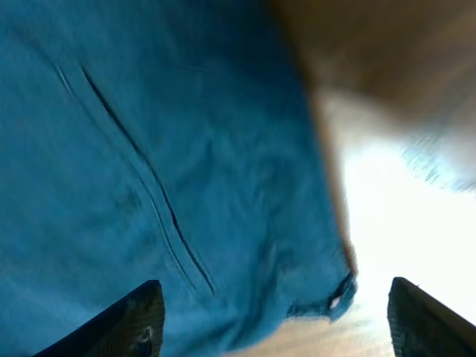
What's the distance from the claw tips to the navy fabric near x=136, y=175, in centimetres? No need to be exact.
The fingertips are 11 cm from the navy fabric near x=136, y=175.
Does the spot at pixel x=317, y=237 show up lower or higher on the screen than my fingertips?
The spot at pixel x=317, y=237 is higher in the camera image.
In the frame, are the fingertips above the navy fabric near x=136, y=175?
No.
